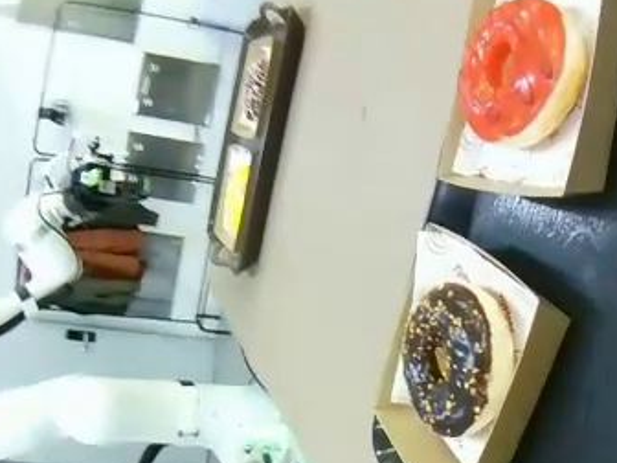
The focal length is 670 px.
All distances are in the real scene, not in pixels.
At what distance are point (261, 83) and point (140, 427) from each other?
1.879 feet

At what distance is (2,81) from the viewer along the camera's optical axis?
408.9 cm

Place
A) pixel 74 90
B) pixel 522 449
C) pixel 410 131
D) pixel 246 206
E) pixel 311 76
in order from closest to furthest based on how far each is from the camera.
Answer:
1. pixel 522 449
2. pixel 410 131
3. pixel 311 76
4. pixel 246 206
5. pixel 74 90

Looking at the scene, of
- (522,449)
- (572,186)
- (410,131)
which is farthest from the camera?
(410,131)

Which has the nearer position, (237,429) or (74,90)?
(237,429)

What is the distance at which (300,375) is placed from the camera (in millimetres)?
717

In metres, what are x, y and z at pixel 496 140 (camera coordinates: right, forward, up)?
(0.108, 0.374, 0.054)

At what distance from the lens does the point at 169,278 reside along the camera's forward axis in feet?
15.197

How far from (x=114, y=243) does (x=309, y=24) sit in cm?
373.5

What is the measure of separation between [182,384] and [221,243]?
25.6 centimetres

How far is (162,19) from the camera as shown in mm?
4327

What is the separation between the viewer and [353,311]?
61.2cm

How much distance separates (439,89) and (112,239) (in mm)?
4091

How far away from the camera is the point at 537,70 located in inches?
13.45

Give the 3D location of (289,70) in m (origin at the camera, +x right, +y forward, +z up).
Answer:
(-0.026, 0.886, 0.219)

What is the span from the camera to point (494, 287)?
0.360 m

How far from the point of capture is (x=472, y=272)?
0.382 metres

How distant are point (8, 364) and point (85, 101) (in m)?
1.946

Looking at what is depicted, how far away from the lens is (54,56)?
4165 millimetres

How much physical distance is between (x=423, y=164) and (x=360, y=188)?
12.0 cm

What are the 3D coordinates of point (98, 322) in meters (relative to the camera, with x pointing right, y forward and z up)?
(-1.498, 4.540, -0.625)

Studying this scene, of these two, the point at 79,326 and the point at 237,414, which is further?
the point at 79,326

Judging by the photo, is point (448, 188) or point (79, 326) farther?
point (79, 326)
